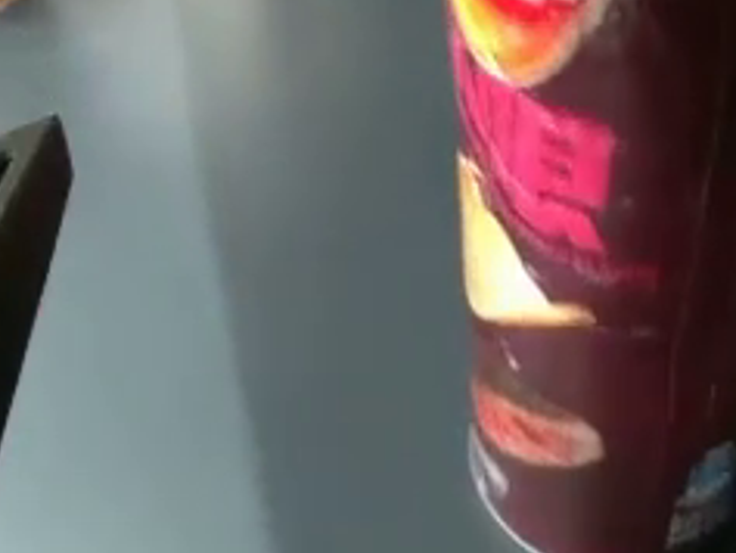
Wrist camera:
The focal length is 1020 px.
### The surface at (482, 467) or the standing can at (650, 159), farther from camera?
the surface at (482, 467)

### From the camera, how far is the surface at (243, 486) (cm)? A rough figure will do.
approx. 28 centimeters

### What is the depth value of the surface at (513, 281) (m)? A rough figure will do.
approx. 0.18 meters

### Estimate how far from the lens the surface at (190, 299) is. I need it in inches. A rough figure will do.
approx. 13 inches

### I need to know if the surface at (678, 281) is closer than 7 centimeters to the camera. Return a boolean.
false

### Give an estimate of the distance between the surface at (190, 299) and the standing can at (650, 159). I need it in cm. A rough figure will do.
approx. 21 centimeters

